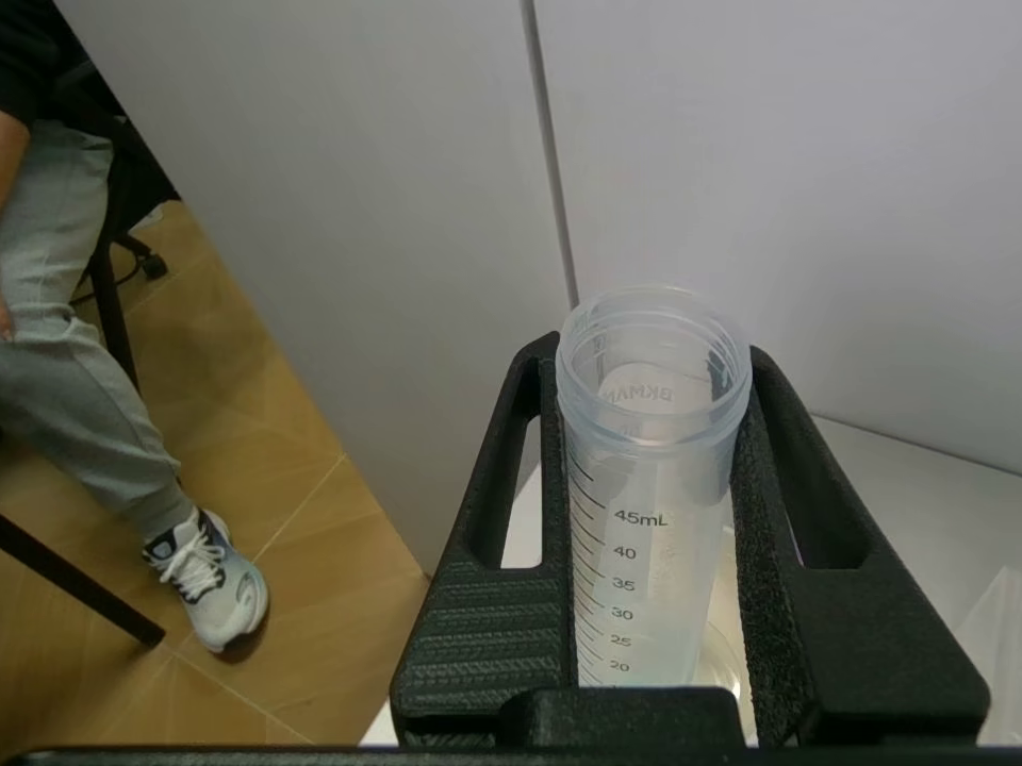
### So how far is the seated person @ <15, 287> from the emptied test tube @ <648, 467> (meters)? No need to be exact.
1.15

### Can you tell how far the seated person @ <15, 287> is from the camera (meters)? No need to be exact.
0.93

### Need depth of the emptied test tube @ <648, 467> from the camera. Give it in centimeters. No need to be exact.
11

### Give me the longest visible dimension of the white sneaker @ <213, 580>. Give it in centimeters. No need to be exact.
23

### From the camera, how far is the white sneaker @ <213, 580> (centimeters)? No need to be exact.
118

